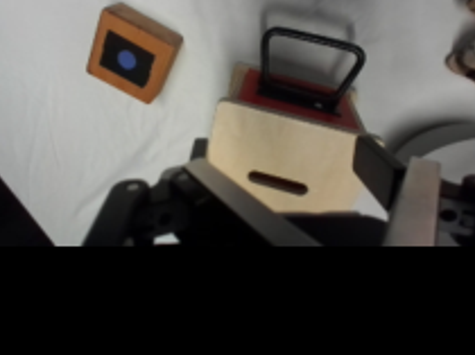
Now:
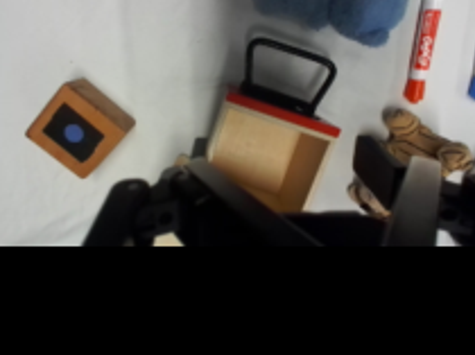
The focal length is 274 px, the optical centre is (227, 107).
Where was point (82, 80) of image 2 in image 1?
[120, 4]
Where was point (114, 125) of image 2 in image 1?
[161, 42]
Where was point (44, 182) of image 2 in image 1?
[119, 116]
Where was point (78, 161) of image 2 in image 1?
[138, 87]
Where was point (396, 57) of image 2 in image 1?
out of view
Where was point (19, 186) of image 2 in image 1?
[101, 123]
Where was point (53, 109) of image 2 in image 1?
[101, 39]
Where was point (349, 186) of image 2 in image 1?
[448, 59]
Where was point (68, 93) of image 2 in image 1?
[110, 19]
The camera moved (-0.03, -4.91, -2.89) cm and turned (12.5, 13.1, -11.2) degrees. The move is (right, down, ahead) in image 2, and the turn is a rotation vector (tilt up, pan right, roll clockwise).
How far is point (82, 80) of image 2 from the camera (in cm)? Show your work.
In image 1: (120, 4)
Lens distortion: small
With the camera's turn undone = (120, 4) rotated by (-12.5, -13.1, 11.2) degrees = (69, 35)
Parallax in y = 35 − 80 = -45 px
Pixels from centre = 35 − 107 = -72 px
Depth = (focal length × move down − pixels from centre × move ahead) ÷ parallax = (274 × (-4.91) − (-72) × (-2.89)) ÷ (-45) = (-1345.34 − 208.08) ÷ (-45) = -1553.42 ÷ (-45) = 34.5 cm
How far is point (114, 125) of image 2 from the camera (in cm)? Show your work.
In image 1: (161, 42)
Lens distortion: small
With the camera's turn undone = (161, 42) rotated by (-12.5, -13.1, 11.2) degrees = (103, 82)
Parallax in y = 82 − 125 = -43 px
Pixels from centre = 82 − 107 = -25 px
Depth = (focal length × move down − pixels from centre × move ahead) ÷ parallax = (274 × (-4.91) − (-25) × (-2.89)) ÷ (-43) = (-1345.34 − 72.25) ÷ (-43) = -1417.59 ÷ (-43) = 33.0 cm
